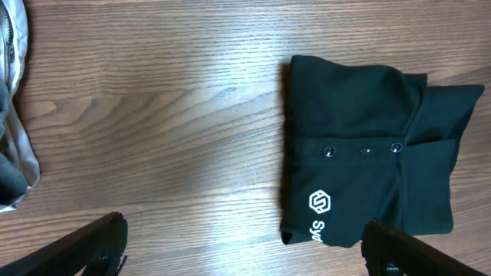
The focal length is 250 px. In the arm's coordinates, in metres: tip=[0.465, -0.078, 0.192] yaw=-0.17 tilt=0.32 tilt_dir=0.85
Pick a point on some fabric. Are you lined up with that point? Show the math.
Fabric: pixel (365, 110)
Going straight down, the gripper lands at: (216, 136)
Offset right in the image ≈ 0.152 m
Offset up in the image ≈ 0.033 m
Image right, in the arm's axes = (cos(yaw), sin(yaw)) = (cos(-0.17), sin(-0.17)) = (0.986, -0.169)
Image up, in the arm's axes = (-sin(yaw), cos(yaw)) = (0.169, 0.986)
Move = offset right × image right + offset up × image up = 0.152 × (0.986, -0.169) + 0.033 × (0.169, 0.986) = (0.155, 0.007) m
Target = tip + move = (0.465, -0.078) + (0.155, 0.007) = (0.620, -0.071) m
Distance to move = √(0.155² + 0.007²) = 0.155 m
Lined up (within 0.02 m)? 0.155 ≥ 0.02, so no
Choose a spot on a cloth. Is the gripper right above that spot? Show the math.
Cloth: pixel (19, 165)
Going straight down, the gripper lands at: (216, 136)
Offset right in the image ≈ -0.192 m
Offset up in the image ≈ -0.021 m
Image right, in the arm's axes = (cos(yaw), sin(yaw)) = (cos(-0.17), sin(-0.17)) = (0.986, -0.169)
Image up, in the arm's axes = (-sin(yaw), cos(yaw)) = (0.169, 0.986)
Move = offset right × image right + offset up × image up = -0.192 × (0.986, -0.169) + (-0.021) × (0.169, 0.986) = (-0.193, 0.012) m
Target = tip + move = (0.465, -0.078) + (-0.193, 0.012) = (0.272, -0.066) m
Distance to move = √((-0.193)² + 0.012²) = 0.193 m
Lined up (within 0.02 m)? 0.193 ≥ 0.02, so no
